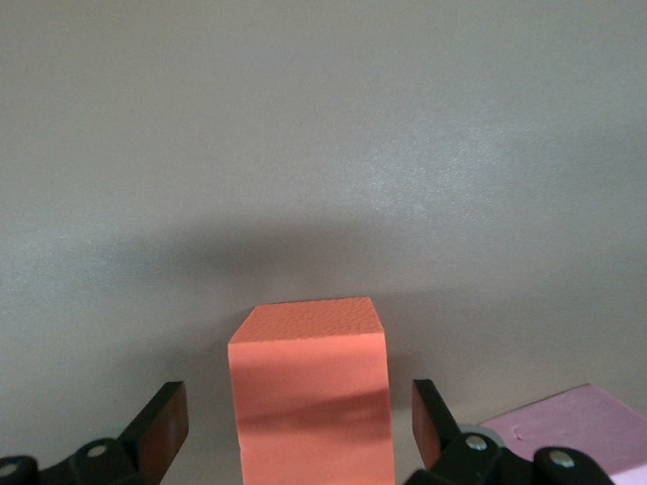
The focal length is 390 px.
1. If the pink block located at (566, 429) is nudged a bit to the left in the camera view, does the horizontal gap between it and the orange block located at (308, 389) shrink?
yes
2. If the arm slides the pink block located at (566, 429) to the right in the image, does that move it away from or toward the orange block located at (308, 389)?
away from
